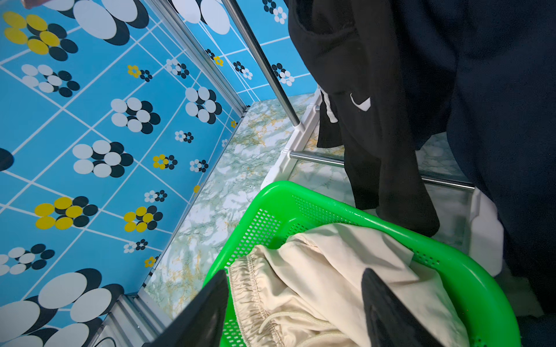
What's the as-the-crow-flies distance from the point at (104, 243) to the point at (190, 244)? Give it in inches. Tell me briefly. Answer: 9.4in
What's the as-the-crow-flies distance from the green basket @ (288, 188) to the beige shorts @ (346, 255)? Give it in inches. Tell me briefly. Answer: 6.3in
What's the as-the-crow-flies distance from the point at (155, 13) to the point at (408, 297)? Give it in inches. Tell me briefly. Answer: 34.9in
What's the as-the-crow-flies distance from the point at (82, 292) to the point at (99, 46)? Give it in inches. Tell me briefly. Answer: 24.0in
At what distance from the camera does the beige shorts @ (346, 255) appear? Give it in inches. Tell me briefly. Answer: Around 9.9in.
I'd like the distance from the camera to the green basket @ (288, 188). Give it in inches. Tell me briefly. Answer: Its depth is about 14.8in.
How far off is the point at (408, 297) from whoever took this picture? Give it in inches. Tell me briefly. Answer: Maybe 8.4in.
